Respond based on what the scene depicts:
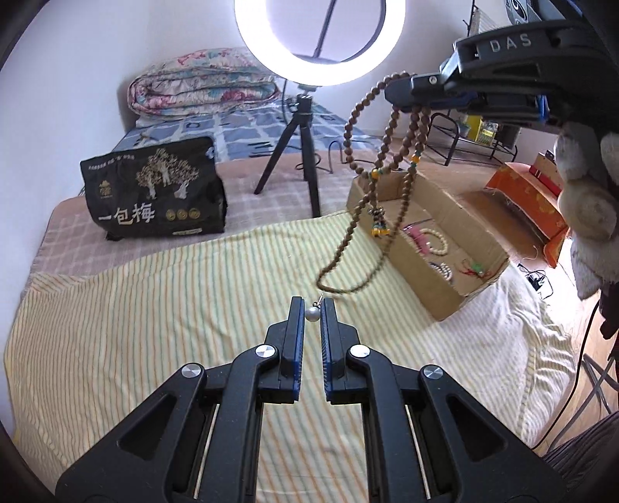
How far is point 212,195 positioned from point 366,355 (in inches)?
11.48

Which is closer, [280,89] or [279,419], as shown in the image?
[279,419]

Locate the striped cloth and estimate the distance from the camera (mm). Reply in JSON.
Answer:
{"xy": [154, 329], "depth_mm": 217}

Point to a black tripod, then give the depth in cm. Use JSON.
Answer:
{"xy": [305, 127], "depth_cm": 33.6}

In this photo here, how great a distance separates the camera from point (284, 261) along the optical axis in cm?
31.6

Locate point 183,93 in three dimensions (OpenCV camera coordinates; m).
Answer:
(-0.550, -0.654, 0.774)

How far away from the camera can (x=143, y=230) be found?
0.303 m

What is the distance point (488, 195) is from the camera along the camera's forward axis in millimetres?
1379

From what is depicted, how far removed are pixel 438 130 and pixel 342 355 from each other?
2.478 meters

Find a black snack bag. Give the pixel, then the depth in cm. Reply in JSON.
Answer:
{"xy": [154, 193], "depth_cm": 28.2}

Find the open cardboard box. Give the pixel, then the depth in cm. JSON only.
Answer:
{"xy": [402, 266], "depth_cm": 30.8}

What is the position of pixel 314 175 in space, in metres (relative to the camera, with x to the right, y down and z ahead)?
(0.007, -0.110, 0.373)

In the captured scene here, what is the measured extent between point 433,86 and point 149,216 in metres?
0.370

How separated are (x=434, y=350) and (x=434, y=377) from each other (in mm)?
230

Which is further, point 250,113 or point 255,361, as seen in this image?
point 250,113

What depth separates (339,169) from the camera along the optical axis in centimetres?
53.7

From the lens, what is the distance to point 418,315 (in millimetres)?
273

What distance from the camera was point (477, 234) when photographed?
13.31 inches

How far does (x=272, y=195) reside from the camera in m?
0.431

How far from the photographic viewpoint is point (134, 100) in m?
0.661

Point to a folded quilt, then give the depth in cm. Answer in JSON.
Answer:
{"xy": [204, 85], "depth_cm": 79.9}

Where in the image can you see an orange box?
[530,193]
